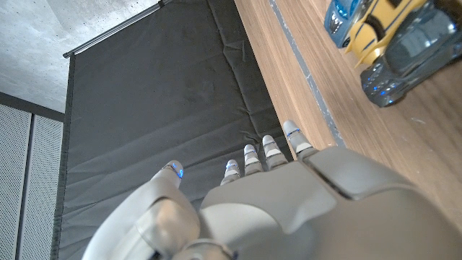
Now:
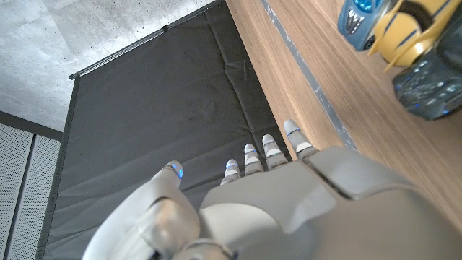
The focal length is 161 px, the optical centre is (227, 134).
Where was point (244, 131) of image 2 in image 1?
[242, 112]
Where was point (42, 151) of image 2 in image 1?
[43, 130]
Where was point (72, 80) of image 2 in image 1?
[67, 58]
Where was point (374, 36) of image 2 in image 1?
[349, 37]
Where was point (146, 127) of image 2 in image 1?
[147, 108]
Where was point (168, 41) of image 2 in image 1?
[165, 18]
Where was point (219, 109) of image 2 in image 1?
[218, 90]
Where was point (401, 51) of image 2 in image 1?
[365, 53]
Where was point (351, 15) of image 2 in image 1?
[333, 18]
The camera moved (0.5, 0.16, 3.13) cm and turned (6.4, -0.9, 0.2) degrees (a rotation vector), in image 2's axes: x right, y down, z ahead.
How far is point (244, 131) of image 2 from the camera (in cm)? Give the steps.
In image 1: (242, 112)
Lens distortion: small
With the camera's turn undone = (242, 112) rotated by (-6.4, 0.9, -0.2) degrees = (244, 130)
Disparity in y = 130 - 131 = -1 px, too small to triangulate
Depth ~ 55.4 cm
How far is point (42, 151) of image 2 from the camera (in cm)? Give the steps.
In image 1: (43, 130)
Lens distortion: small
With the camera's turn undone = (43, 130) rotated by (-6.4, 0.9, -0.2) degrees = (48, 149)
Disparity in x = 48 - 42 = 6 px, too small to triangulate
Depth ~ 118.3 cm
